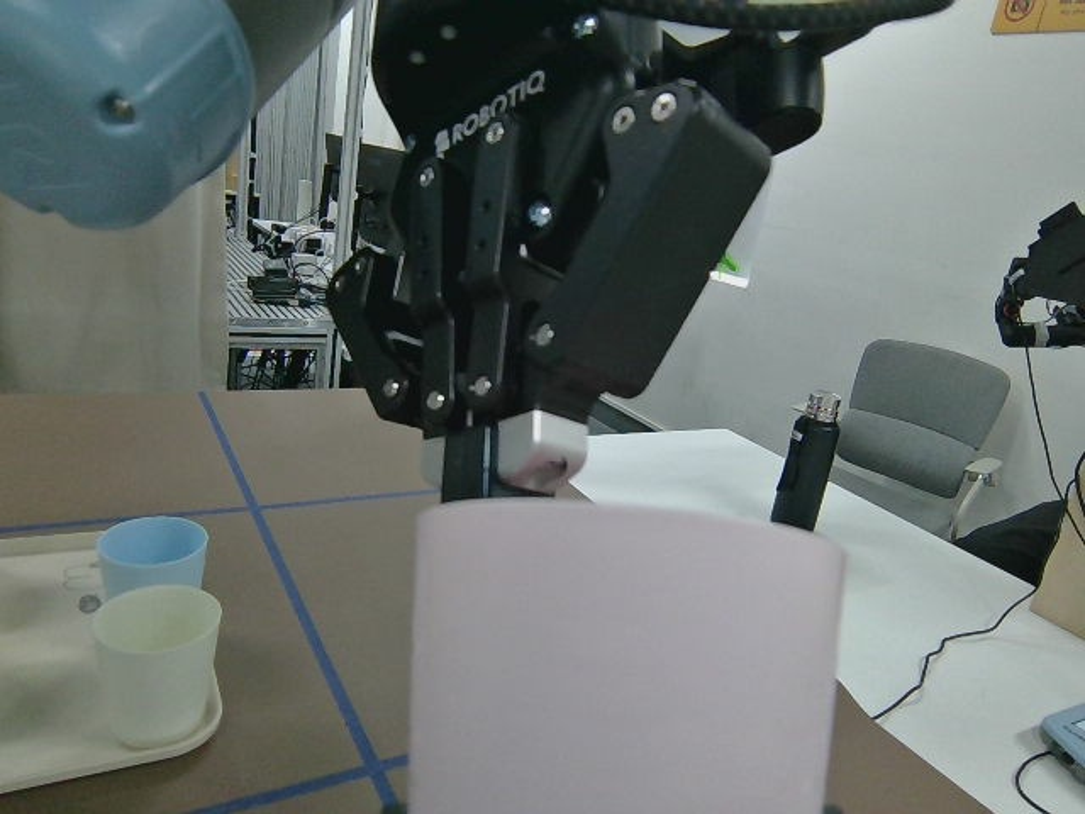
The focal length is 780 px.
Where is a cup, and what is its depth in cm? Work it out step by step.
Location: (156, 635)
Edges: (156, 585), (156, 745)
Size in pixels = 745 - 585 = 160 px
True size ≈ 10.2 cm
Depth = focal length × true size / size in pixels = 780 × 10.2 / 160 = 49.7 cm
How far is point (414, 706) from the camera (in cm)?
14.0
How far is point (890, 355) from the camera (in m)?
2.556
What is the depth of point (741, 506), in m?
1.333
